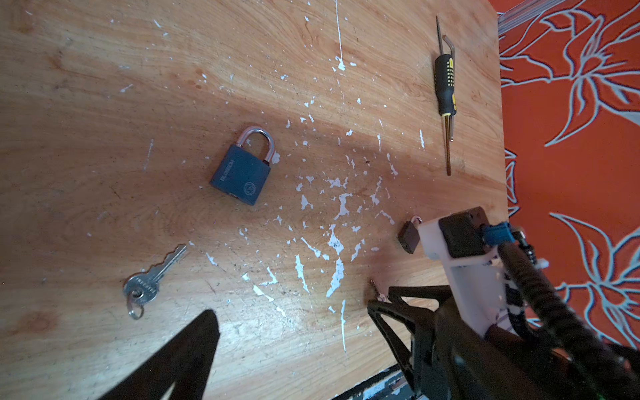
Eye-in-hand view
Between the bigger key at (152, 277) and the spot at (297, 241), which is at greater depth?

The spot at (297, 241) is the farther one.

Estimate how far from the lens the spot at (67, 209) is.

Roughly 13.5 centimeters from the viewpoint.

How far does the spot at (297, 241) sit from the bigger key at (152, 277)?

About 11.4 centimeters.

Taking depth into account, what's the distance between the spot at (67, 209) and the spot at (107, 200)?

Looks like 1.8 centimeters.

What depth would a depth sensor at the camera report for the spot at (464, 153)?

Its depth is about 44.6 centimeters.

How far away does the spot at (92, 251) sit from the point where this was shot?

The spot at (92, 251) sits about 14.0 centimeters away.

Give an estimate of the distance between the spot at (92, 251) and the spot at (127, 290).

Approximately 3.1 centimeters.

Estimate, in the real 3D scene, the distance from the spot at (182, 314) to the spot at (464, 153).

Around 49.9 centimeters, point to point.

